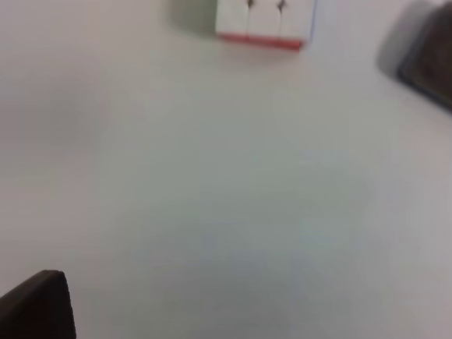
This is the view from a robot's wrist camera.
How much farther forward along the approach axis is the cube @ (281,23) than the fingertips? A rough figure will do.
approx. 19 centimeters
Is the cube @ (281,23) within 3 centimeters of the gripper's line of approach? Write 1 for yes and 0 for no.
0
